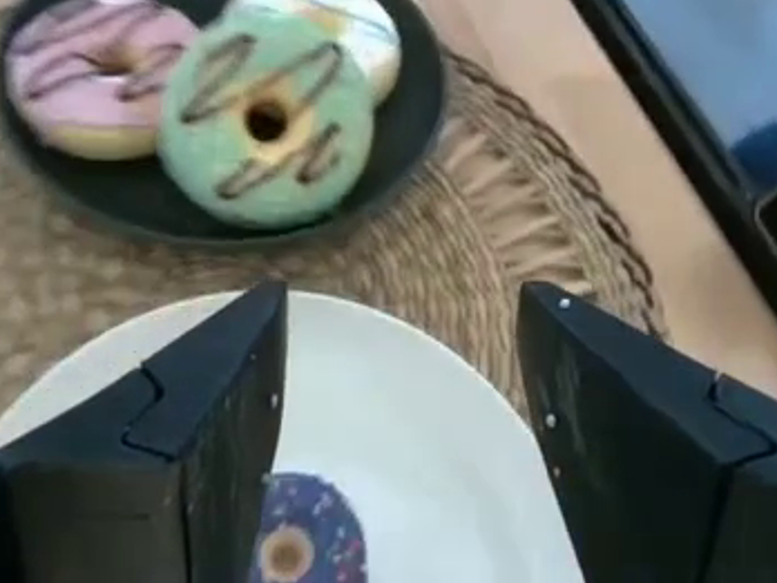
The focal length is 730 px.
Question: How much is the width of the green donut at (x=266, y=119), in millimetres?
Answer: Roughly 79 mm.

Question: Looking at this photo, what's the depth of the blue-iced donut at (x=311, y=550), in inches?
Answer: The camera is 8.3 in from the blue-iced donut at (x=311, y=550).

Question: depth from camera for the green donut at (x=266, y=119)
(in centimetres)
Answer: It's 28.4 cm away.

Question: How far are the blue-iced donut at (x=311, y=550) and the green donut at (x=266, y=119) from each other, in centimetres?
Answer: That's roughly 15.3 cm.

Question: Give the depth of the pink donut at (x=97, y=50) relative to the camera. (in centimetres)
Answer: It's roughly 30.4 cm from the lens.

